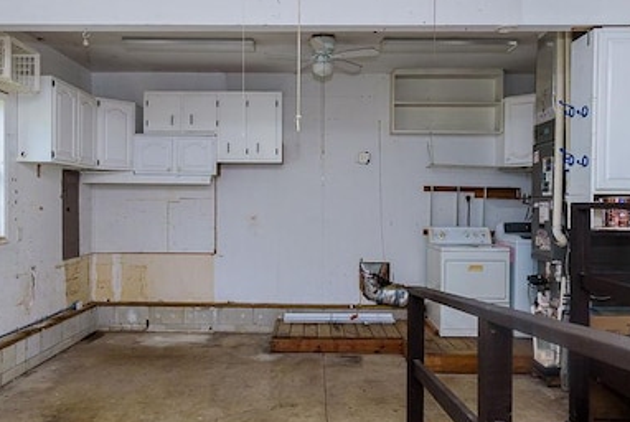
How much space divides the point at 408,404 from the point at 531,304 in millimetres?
2237

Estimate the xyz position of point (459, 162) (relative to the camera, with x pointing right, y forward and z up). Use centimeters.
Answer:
(155, 537, 53)

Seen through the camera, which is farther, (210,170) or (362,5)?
(210,170)

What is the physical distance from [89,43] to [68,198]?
5.19 ft

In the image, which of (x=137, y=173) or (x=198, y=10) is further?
(x=137, y=173)

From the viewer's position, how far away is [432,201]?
553cm

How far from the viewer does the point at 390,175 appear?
5526 mm

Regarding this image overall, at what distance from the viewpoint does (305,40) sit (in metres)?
4.37

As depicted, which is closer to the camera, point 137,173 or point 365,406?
point 365,406

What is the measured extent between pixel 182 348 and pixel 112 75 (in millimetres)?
3102

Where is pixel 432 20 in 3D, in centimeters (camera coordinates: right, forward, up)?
(75, 316, 121)

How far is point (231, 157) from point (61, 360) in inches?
97.6

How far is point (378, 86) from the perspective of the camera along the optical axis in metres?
5.49

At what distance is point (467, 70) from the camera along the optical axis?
518 centimetres

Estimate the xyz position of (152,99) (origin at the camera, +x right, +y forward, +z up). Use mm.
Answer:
(-1690, 5100, 1154)

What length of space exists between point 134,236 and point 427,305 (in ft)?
10.9

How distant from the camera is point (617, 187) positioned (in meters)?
3.22

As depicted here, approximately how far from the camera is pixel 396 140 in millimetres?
5522

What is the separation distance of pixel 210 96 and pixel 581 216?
3650 millimetres

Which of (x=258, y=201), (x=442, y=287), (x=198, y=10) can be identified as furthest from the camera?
(x=258, y=201)

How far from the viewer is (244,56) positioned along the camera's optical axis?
192 inches

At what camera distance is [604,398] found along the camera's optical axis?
3.37 meters

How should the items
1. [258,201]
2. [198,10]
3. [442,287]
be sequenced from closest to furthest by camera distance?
[198,10] → [442,287] → [258,201]
